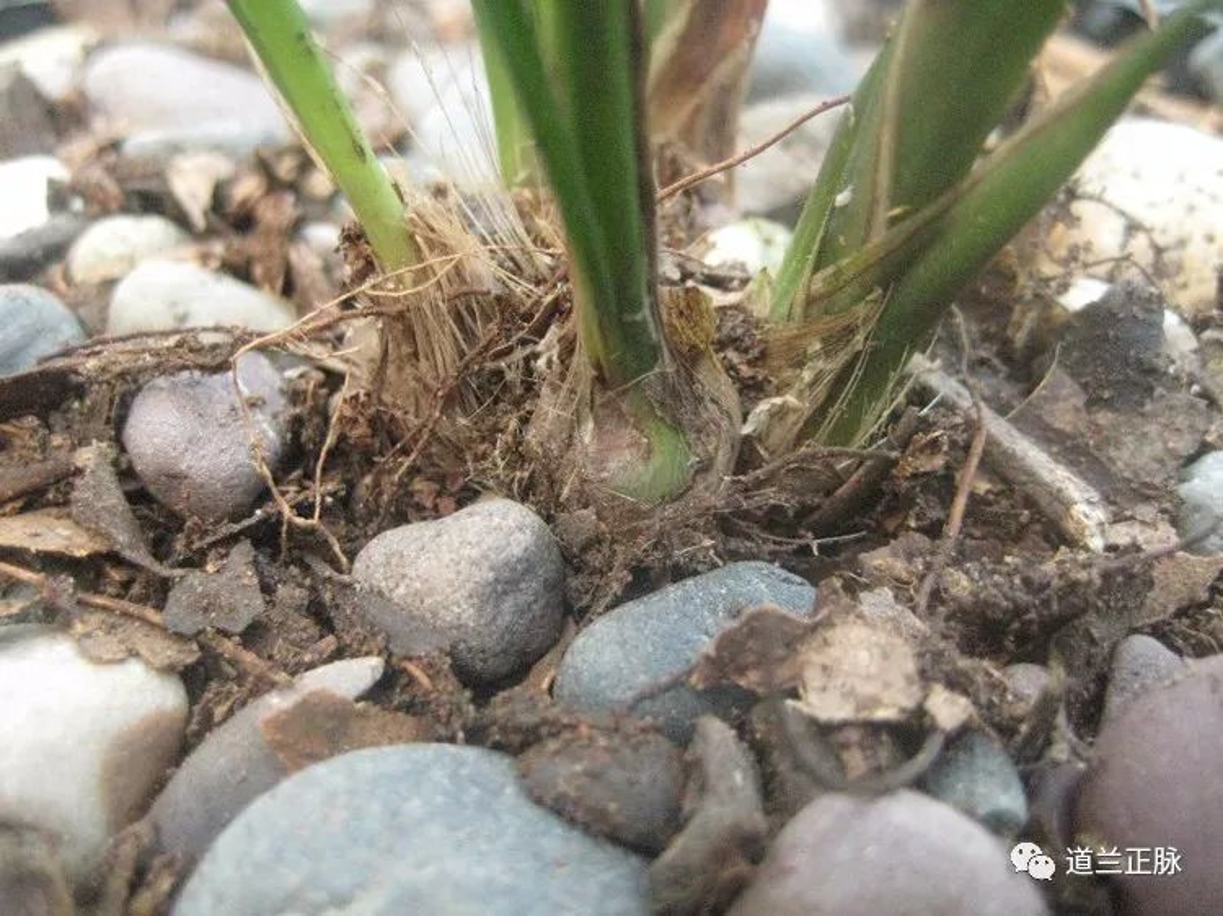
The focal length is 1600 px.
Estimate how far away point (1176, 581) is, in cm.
16.0
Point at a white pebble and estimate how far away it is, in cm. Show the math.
Position in the image: (191, 300)
Edge pixels: (111, 295), (292, 307)
Size in pixels = sqrt((292 - 111)^2 + (307 - 295)^2) = 181 px
Real size ≈ 2.3 cm
Distance from the camera = focal length * real size / size in pixels = 1600 * 2.3 / 181 = 20.3 cm
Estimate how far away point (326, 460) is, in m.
0.181
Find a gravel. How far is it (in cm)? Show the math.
Position in the image: (672, 644)
Edge pixels: (565, 703), (796, 576)
Size in pixels = sqrt((796 - 565)^2 + (703 - 576)^2) = 264 px
Real size ≈ 2.5 cm
Distance from the camera = focal length * real size / size in pixels = 1600 * 2.5 / 264 = 15.2 cm
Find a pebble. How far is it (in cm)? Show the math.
Position in the image: (886, 863)
Edge pixels: (765, 859), (1036, 885)
Size in pixels = sqrt((1036 - 765)^2 + (885 - 859)^2) = 272 px
Real size ≈ 2.1 cm
Distance from the camera = focal length * real size / size in pixels = 1600 * 2.1 / 272 = 12.4 cm
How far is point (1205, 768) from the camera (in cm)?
13.3
